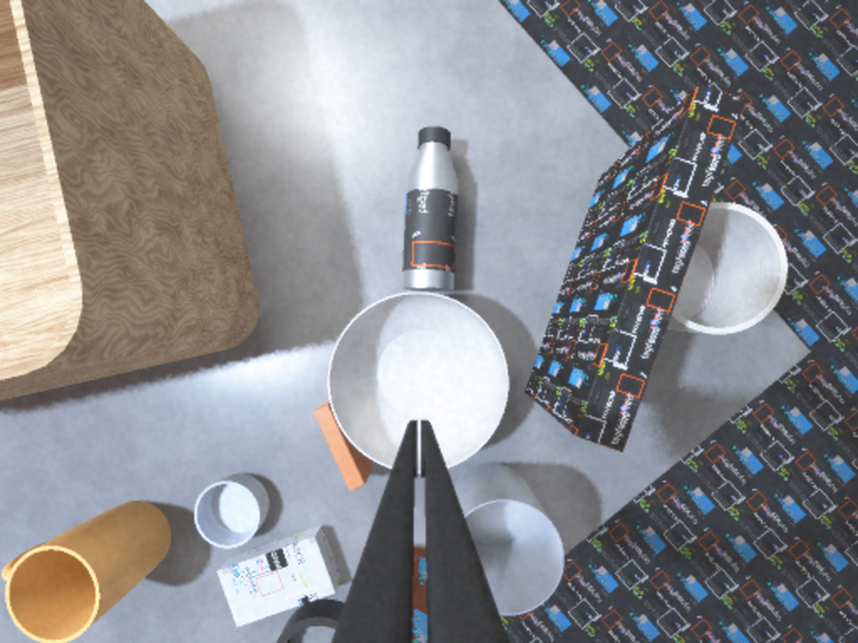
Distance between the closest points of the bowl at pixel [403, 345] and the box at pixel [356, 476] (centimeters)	1 centimeter
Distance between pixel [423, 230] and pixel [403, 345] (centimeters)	11 centimeters
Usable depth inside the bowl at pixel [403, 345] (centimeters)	5 centimeters
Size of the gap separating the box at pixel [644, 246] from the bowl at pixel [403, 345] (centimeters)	3 centimeters
